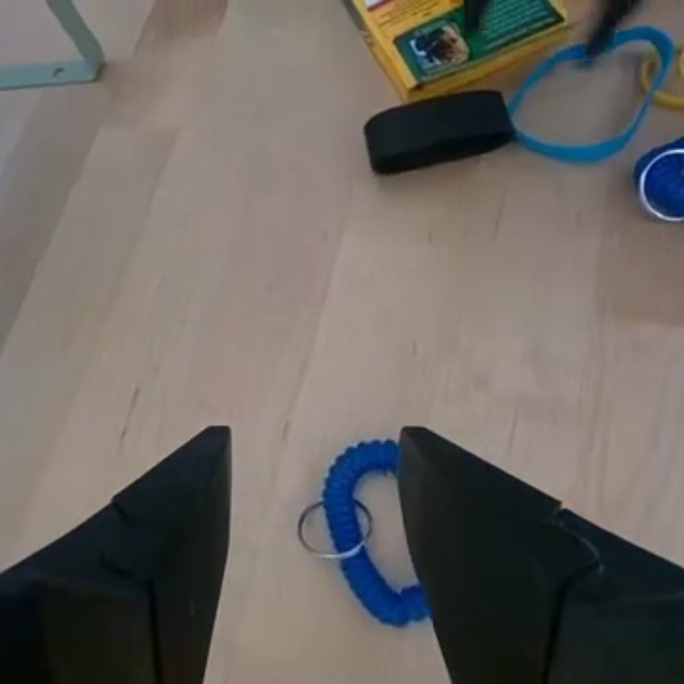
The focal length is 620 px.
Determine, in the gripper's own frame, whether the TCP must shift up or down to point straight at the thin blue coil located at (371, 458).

Go down.

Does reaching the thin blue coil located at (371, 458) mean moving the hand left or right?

Pretty sure it's right.

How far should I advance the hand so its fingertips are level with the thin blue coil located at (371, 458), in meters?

Close to 0.087 meters.

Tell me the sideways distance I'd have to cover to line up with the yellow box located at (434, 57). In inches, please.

Roughly 2.5 inches to the right.

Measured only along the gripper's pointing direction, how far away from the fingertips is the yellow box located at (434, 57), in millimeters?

It's 190 millimeters.

